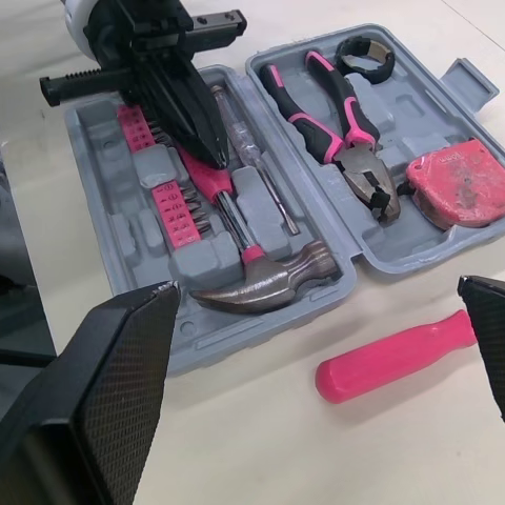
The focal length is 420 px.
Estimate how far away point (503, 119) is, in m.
0.312
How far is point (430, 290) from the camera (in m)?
0.235
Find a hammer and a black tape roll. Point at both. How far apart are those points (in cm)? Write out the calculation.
Hammer: pixel (271, 284), depth ≈ 21.3 cm
Black tape roll: pixel (358, 46), depth ≈ 32.0 cm
Difference across the image ≈ 18.8 cm
Depth difference = 32.0 − 21.3 = 10.7 cm
Distance = √(difference across the image² + depth difference²) = √(18.8² + 10.7²) = 21.6 cm
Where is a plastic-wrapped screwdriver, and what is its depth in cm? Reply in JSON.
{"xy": [243, 142], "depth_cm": 26.7}
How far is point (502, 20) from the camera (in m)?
0.383
